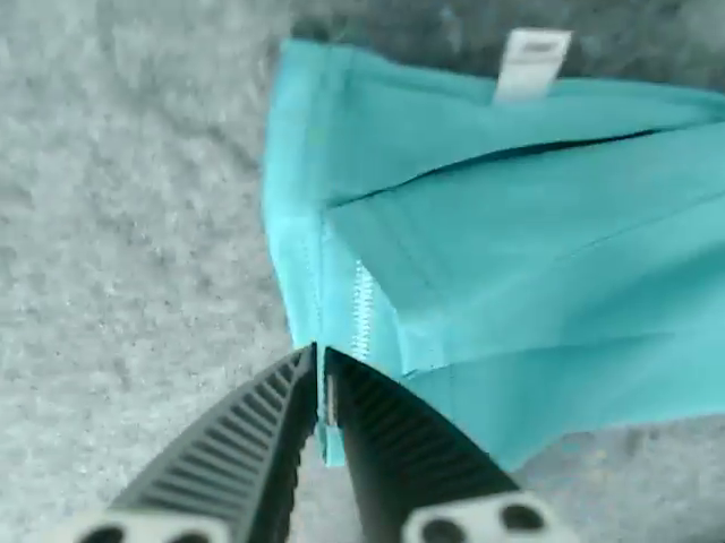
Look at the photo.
Range to point <118, 135>? I need it in inches. Just the number.

5.3

In this picture, how far from the camera is point <364, 304>? I need it in inches. Just the number.

6.0

Point <675, 106> vs point <236, 440>: is the first one farther from the camera?

yes

How much distance separates the camera from point <435, 165>? I need it in inches. Just the number.

5.4

Give me the range from the camera to point <356, 302>. I need it in inches. Just the number.

6.0

Distance of point <675, 106> relative to point <118, 135>? I need it in inches. Just the number.

5.9

Depth of point <667, 76> from the viewer? I need it in inches. Just the number.

5.4

